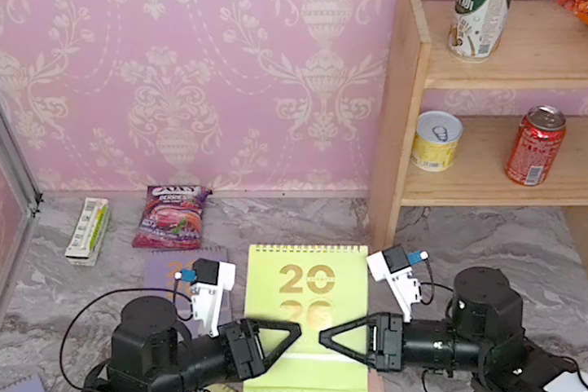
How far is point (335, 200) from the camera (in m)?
1.228
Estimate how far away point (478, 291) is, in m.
0.627
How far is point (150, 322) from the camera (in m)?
0.604
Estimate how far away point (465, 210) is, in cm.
121.2
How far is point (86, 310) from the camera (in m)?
0.708
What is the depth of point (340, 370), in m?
0.719
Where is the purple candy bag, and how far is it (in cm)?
(171, 218), 114.6 cm
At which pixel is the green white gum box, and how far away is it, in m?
(85, 241), 1.095 m
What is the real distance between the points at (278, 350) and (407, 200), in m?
0.353
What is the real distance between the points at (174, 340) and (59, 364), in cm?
14.6
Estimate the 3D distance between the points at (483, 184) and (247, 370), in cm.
50.8
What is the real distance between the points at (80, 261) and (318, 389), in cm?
58.0
